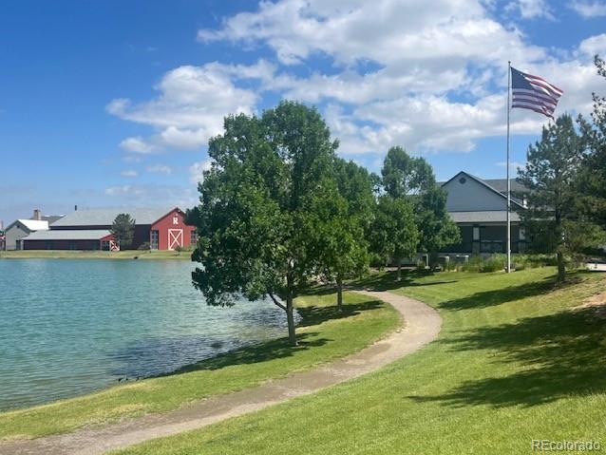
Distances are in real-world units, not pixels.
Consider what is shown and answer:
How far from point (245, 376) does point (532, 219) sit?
17.9 metres

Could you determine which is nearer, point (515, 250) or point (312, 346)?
point (312, 346)

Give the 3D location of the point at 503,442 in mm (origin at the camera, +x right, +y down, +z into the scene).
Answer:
(2722, 2909, 7839)

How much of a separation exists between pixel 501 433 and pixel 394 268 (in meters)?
42.7

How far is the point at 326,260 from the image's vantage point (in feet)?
70.5

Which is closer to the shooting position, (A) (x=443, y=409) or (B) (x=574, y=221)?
(A) (x=443, y=409)

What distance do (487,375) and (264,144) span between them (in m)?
12.8

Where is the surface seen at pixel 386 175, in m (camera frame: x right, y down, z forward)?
(6.64, -4.17, 46.18)

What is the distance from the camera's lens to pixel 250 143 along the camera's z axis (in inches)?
948

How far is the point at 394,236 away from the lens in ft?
123

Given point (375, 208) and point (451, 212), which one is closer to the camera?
point (375, 208)

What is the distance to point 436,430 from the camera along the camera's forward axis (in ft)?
29.4

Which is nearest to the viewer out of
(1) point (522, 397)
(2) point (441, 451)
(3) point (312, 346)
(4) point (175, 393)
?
(2) point (441, 451)

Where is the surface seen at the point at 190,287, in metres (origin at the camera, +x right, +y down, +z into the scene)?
(-10.17, 5.40, 52.22)

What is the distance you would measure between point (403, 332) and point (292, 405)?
10.1 meters

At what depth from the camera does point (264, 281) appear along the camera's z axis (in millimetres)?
20720

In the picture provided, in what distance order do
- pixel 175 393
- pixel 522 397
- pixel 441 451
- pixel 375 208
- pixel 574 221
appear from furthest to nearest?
1. pixel 375 208
2. pixel 574 221
3. pixel 175 393
4. pixel 522 397
5. pixel 441 451

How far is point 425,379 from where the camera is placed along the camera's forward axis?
1342 centimetres

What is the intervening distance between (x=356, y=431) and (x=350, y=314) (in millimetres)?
19942

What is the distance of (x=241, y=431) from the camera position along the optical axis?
11.1 meters

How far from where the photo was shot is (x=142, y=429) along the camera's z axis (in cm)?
1265

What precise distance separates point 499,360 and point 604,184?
22.4 feet

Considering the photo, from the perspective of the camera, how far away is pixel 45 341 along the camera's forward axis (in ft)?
87.2
